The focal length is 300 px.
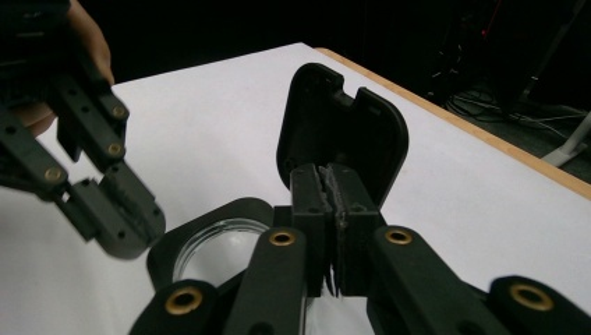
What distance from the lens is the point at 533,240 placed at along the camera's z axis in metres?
0.264

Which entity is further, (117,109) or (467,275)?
(467,275)

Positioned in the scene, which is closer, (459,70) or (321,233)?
(321,233)

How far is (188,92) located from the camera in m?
0.441

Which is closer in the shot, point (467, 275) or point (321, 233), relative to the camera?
point (321, 233)

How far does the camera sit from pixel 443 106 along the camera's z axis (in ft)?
5.777

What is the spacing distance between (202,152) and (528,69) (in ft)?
5.876

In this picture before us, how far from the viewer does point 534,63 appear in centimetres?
148.2

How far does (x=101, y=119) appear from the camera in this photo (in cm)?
14.3

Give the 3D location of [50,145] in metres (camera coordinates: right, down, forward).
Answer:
(-0.273, -0.024, 0.336)

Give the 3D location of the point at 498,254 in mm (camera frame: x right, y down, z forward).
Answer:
(170, 73, 252)

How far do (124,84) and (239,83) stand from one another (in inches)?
6.71

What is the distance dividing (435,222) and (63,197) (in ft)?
0.897

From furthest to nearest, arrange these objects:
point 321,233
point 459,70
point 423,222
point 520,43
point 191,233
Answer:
point 459,70 > point 520,43 > point 423,222 > point 191,233 > point 321,233

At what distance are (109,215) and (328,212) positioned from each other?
104mm

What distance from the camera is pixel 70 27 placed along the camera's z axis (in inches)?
5.72

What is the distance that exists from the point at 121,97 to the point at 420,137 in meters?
0.406

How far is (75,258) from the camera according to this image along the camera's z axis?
240 mm

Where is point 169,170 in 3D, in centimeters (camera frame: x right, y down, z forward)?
(-13.2, 0.4, 31.8)

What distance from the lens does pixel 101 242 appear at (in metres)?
0.133

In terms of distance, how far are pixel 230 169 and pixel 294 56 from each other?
12.24 inches

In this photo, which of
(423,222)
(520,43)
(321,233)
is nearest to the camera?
(321,233)

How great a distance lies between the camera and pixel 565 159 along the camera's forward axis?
54.39 inches
